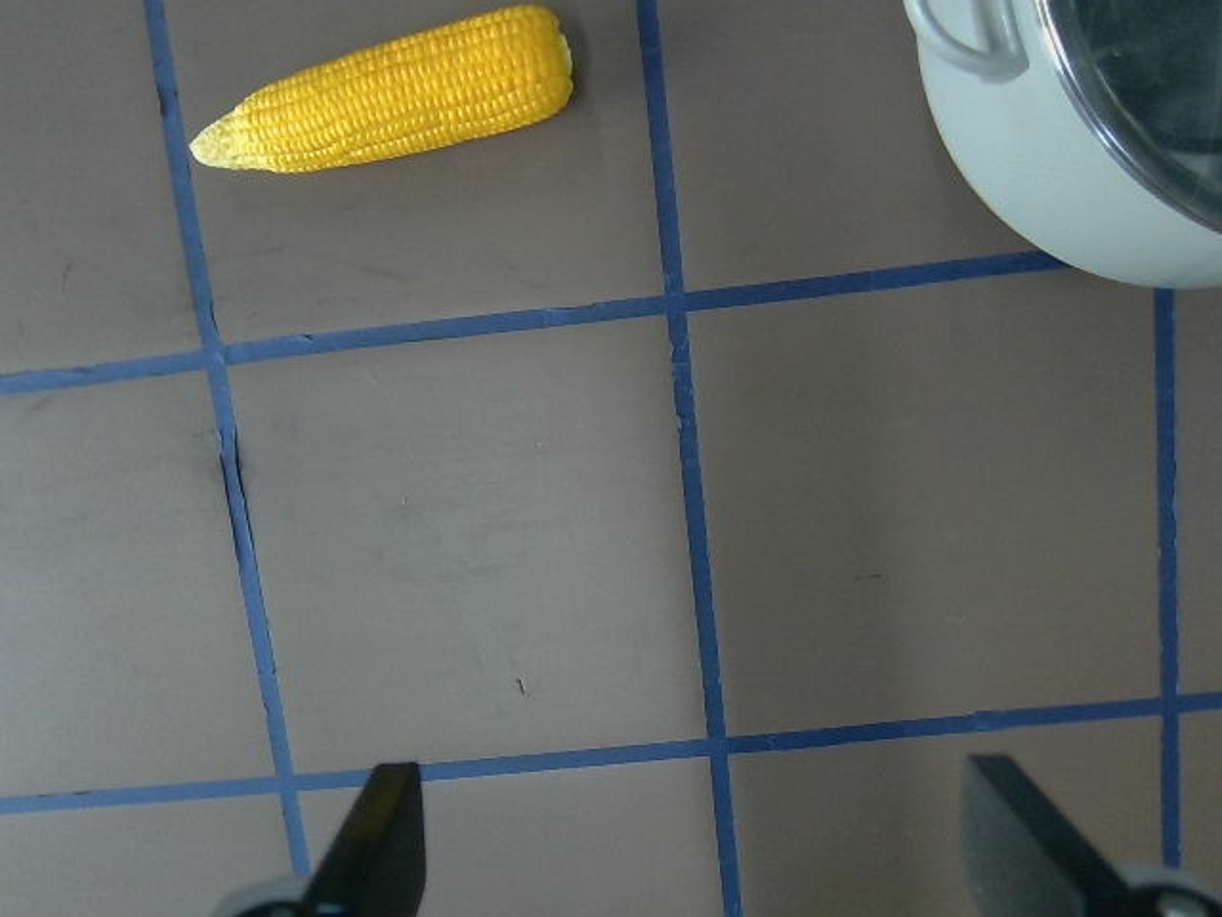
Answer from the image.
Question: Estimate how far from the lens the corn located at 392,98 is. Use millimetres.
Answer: approximately 394 millimetres

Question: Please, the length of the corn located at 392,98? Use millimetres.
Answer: approximately 186 millimetres

